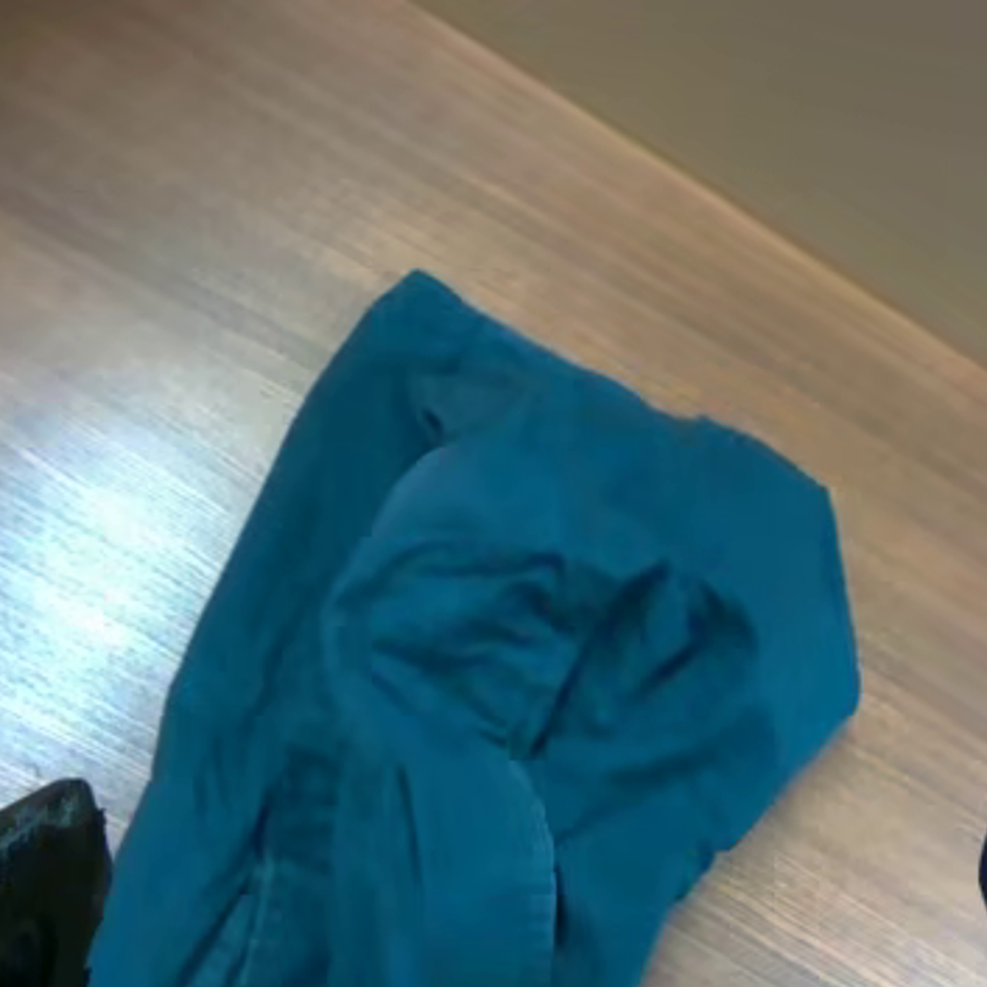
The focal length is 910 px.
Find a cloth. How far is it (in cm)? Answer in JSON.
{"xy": [515, 683], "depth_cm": 40.7}
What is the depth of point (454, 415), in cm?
45.2
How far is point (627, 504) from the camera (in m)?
0.450
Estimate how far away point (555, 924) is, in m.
0.380
